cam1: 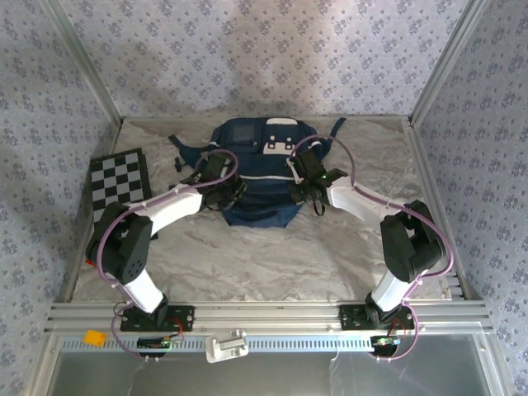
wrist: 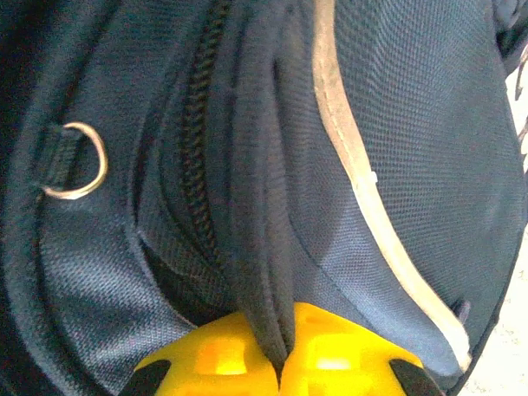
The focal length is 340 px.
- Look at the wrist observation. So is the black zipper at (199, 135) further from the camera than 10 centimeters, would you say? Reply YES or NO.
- NO
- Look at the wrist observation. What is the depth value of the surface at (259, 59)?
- 6.9 centimeters
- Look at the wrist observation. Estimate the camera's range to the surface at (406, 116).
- 10.6 centimeters
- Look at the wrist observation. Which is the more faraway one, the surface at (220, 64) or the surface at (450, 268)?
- The surface at (450, 268)
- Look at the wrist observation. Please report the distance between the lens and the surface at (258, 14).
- 6.8 centimeters
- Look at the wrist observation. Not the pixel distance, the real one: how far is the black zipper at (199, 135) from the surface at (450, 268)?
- 13.5 centimeters
